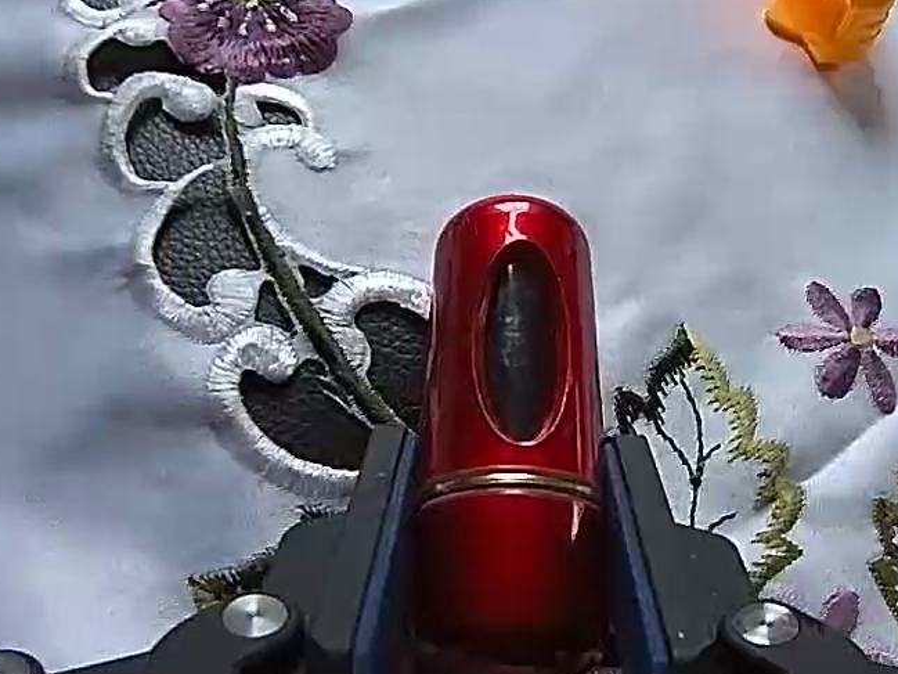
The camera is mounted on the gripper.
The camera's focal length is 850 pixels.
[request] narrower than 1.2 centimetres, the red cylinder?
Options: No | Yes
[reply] No
